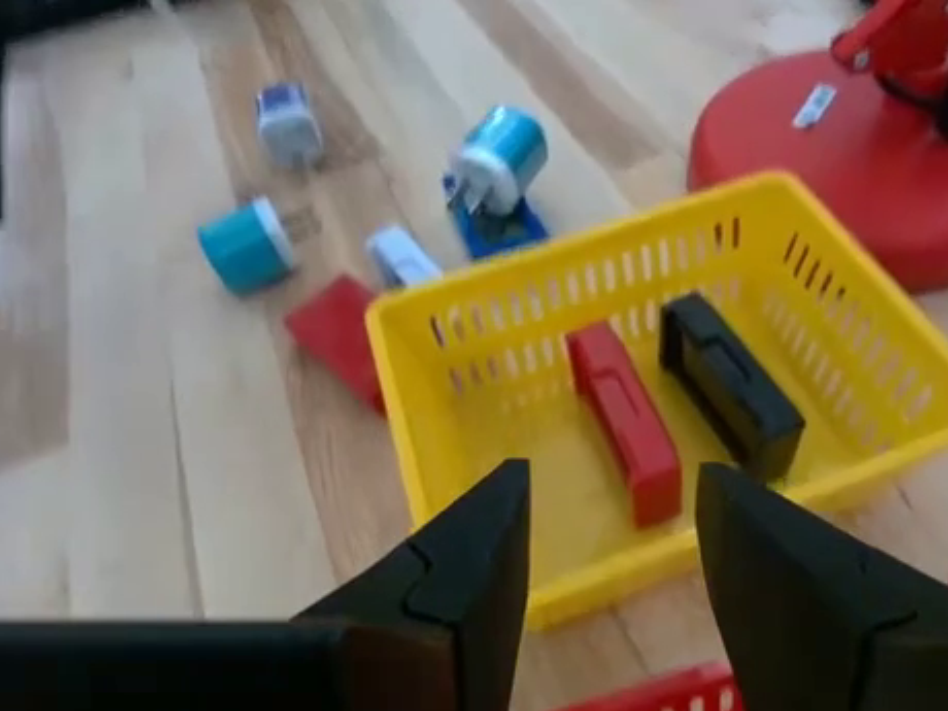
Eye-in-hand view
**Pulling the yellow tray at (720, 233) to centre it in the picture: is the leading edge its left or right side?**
Left

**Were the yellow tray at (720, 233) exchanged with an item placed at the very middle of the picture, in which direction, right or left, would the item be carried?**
Right

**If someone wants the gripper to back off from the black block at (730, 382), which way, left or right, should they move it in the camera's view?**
Left

